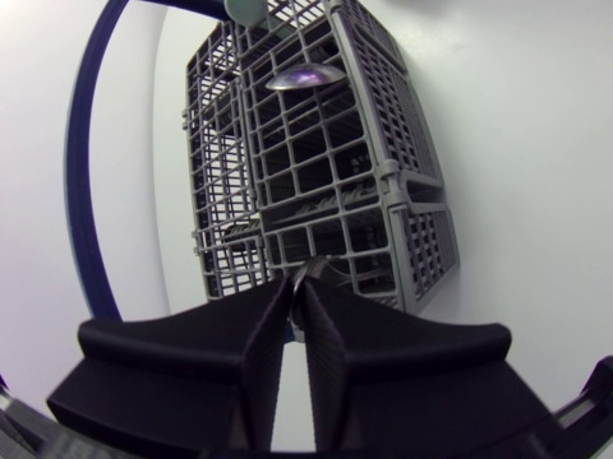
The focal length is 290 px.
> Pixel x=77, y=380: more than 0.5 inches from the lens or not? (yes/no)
Yes.
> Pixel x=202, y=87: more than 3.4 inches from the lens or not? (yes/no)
Yes.
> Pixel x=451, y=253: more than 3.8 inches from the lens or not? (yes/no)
Yes.
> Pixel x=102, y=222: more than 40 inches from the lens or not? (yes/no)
No.
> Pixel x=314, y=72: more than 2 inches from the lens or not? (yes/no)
Yes.
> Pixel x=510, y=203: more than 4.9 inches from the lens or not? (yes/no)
Yes.
